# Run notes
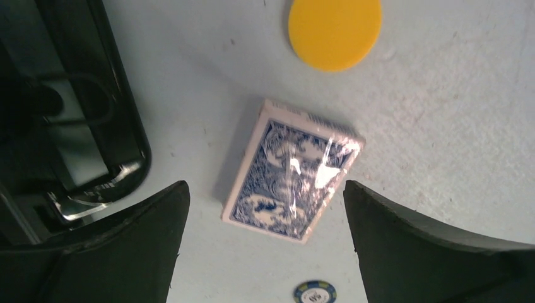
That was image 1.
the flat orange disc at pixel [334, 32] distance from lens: 14.9 cm
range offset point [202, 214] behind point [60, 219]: 5.5 cm
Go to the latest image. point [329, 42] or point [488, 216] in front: point [329, 42]
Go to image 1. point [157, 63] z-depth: 15.9 cm
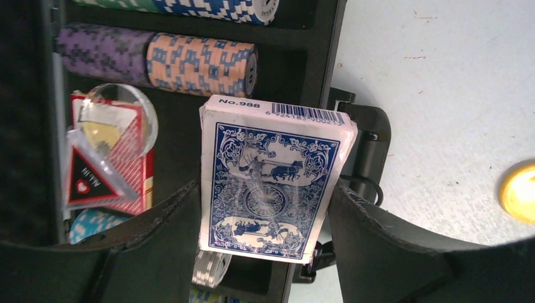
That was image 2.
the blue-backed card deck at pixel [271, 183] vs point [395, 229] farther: the blue-backed card deck at pixel [271, 183]
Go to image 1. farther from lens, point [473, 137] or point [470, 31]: point [473, 137]
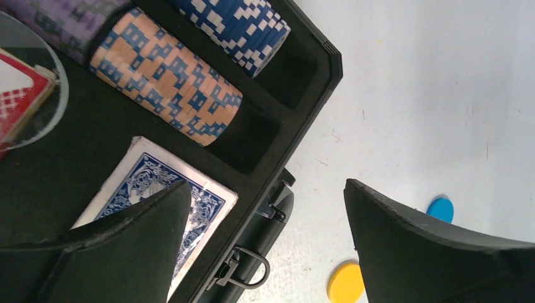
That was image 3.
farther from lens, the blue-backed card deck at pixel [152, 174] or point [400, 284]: the blue-backed card deck at pixel [152, 174]
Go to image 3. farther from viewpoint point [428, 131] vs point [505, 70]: point [505, 70]
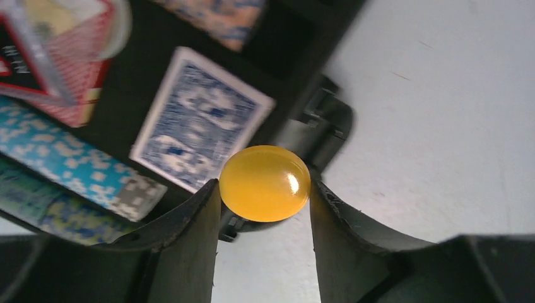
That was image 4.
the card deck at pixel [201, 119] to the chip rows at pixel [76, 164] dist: 9.9 cm
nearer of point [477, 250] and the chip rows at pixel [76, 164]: point [477, 250]
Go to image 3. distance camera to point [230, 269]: 17.8 cm
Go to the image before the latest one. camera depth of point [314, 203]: 26.5 cm
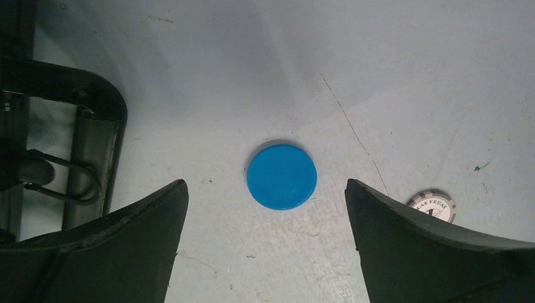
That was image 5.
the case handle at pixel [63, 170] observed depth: 17.4 cm
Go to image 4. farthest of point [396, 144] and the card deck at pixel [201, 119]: point [396, 144]
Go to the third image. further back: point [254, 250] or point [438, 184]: point [438, 184]
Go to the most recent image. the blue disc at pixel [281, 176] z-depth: 19.3 cm
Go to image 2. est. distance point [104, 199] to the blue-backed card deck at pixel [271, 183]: 15.6 cm
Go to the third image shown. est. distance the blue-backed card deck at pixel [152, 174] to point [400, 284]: 12.2 cm
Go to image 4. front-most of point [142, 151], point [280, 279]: point [142, 151]
